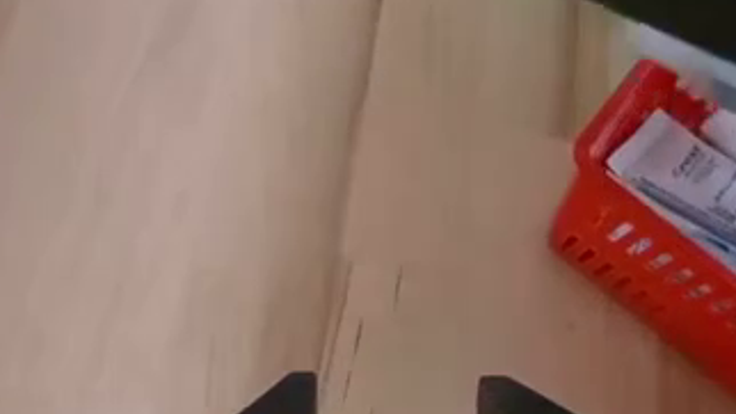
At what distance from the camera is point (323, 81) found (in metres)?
0.27

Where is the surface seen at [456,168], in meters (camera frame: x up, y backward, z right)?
(0.013, -0.264, 0.030)

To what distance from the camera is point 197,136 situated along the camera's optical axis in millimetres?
249

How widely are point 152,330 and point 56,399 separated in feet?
0.11

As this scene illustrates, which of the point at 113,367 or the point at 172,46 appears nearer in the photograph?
the point at 113,367

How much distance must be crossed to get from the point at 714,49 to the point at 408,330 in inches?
6.30

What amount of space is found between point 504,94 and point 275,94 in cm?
8.5

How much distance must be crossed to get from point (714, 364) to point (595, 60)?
0.13 m

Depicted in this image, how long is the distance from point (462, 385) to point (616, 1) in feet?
0.52

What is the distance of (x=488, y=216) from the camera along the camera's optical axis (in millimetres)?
258

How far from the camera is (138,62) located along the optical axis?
256 mm

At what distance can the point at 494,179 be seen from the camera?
0.870ft

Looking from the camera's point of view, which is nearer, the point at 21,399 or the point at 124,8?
the point at 21,399

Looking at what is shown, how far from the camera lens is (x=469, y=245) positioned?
25.1cm

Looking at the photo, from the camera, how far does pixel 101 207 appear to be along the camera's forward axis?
0.23 metres

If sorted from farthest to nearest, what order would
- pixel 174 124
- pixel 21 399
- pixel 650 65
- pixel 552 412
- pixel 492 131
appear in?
pixel 492 131
pixel 174 124
pixel 650 65
pixel 21 399
pixel 552 412

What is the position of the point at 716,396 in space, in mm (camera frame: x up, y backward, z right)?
(-63, -245, 116)

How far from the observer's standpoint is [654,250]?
21.7 centimetres

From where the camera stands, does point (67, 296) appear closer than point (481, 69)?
Yes

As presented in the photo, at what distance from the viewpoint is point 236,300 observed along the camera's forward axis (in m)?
0.23

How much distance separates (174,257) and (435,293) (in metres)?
0.08

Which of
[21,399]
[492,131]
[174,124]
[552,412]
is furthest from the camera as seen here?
[492,131]

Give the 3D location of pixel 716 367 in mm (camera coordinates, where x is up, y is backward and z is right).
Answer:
(-52, -239, 112)
